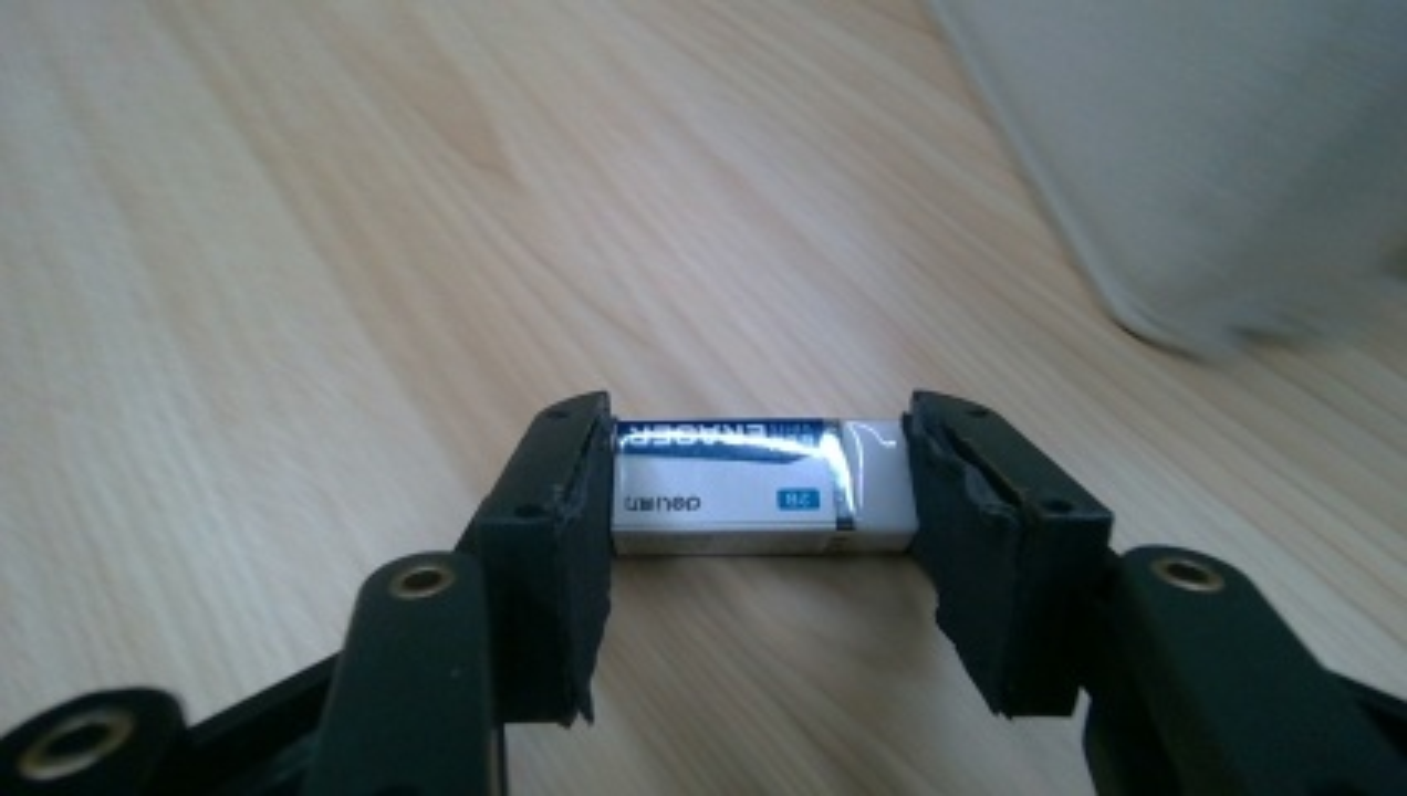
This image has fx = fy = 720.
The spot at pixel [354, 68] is 0 mm above the tabletop.
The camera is 106 mm above the tabletop.
